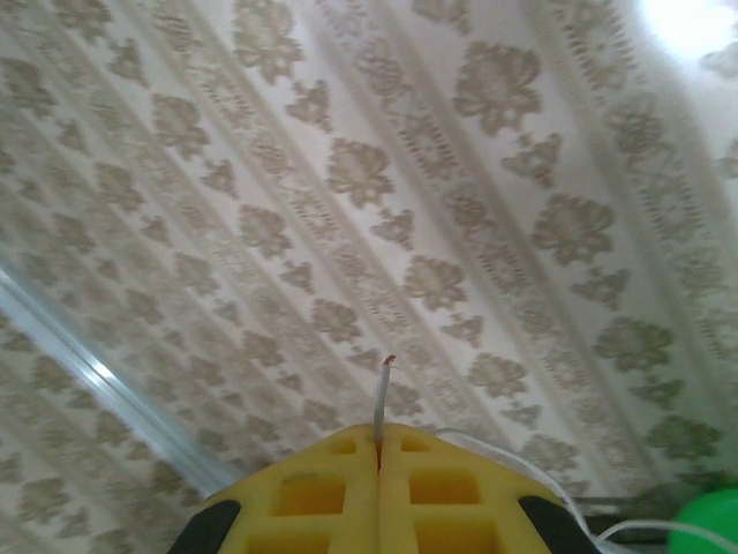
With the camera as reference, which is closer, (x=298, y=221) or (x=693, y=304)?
(x=693, y=304)

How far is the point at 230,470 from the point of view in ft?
2.851

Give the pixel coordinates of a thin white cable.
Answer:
[379,398]

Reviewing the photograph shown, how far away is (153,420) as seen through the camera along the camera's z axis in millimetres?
814

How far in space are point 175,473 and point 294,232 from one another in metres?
0.615

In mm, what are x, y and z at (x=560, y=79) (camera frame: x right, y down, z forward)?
(135, -141, 319)

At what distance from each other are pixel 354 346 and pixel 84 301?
0.457 meters

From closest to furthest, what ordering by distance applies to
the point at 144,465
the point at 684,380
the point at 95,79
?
1. the point at 684,380
2. the point at 95,79
3. the point at 144,465

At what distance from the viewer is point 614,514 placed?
1.840 ft

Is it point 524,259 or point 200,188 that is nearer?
point 524,259

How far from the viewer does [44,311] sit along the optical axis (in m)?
0.733

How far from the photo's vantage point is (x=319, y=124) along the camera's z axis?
1.321ft

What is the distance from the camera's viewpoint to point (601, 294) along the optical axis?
1.321ft

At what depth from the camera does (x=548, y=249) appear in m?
0.396

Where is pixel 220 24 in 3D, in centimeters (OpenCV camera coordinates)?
(-13.0, -21.6, 38.2)

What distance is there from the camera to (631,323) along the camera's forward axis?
409 millimetres

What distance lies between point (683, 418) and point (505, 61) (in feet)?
1.272

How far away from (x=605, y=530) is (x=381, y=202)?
522mm
